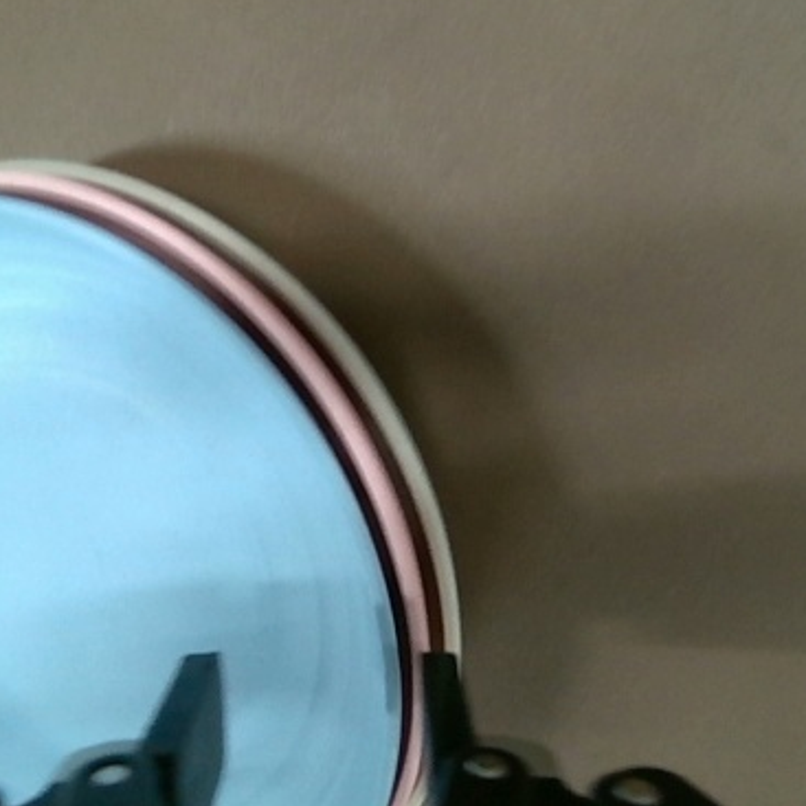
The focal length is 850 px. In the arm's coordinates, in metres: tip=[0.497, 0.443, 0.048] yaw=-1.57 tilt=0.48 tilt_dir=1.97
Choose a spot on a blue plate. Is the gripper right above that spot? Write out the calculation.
Blue plate: pixel (9, 475)
Where the gripper would land: (361, 648)
Offset right in the image ≈ -0.097 m
Offset up in the image ≈ 0.023 m
Image right, in the arm's axes = (cos(yaw), sin(yaw)) = (cos(-1.57), sin(-1.57)) = (0.001, -1.000)
Image up, in the arm's axes = (-sin(yaw), cos(yaw)) = (1.000, 0.001)
Move = offset right × image right + offset up × image up = -0.097 × (0.001, -1.000) + 0.023 × (1.000, 0.001) = (0.023, 0.097) m
Target = tip + move = (0.497, 0.443) + (0.023, 0.097) = (0.520, 0.540) m
Length of the move = √(0.023² + 0.097²) = 0.100 m
Lined up (within 0.02 m)? 0.100 ≥ 0.02, so no
